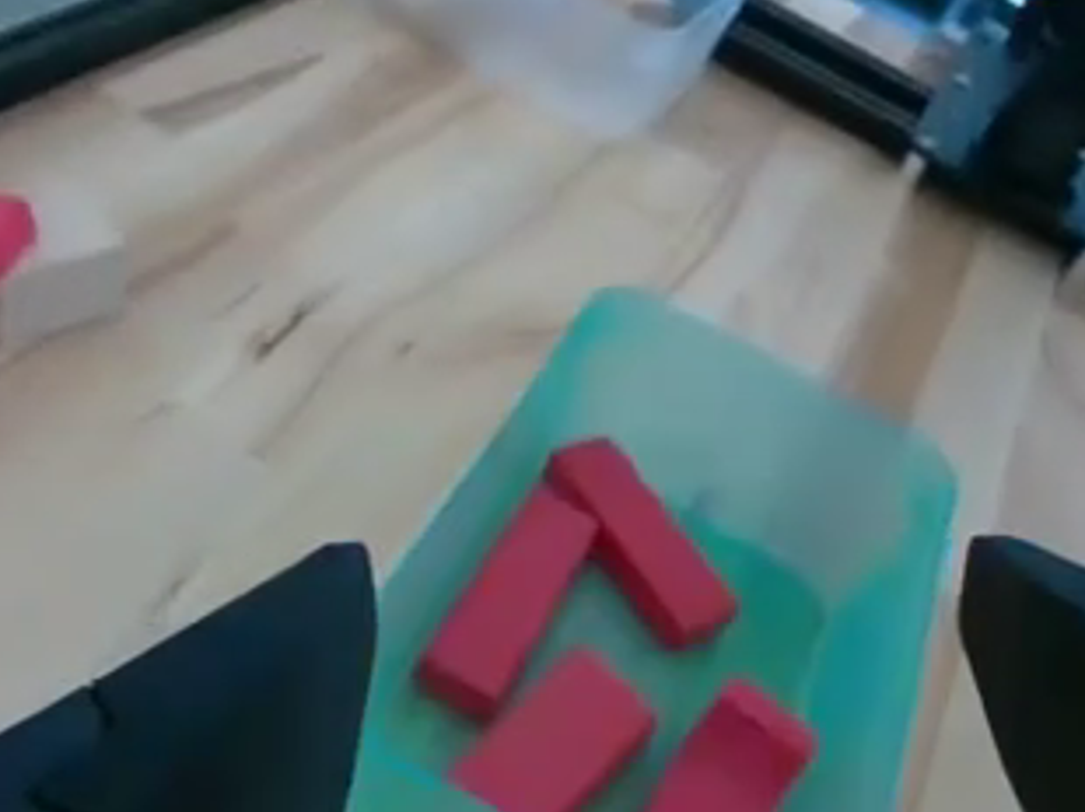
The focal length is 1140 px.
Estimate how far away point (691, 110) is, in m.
0.605
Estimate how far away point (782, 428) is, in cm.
37.2
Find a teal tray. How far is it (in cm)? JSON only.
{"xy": [806, 488], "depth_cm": 38.0}
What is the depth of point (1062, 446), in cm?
49.5
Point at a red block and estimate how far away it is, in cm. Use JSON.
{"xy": [673, 589], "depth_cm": 34.6}
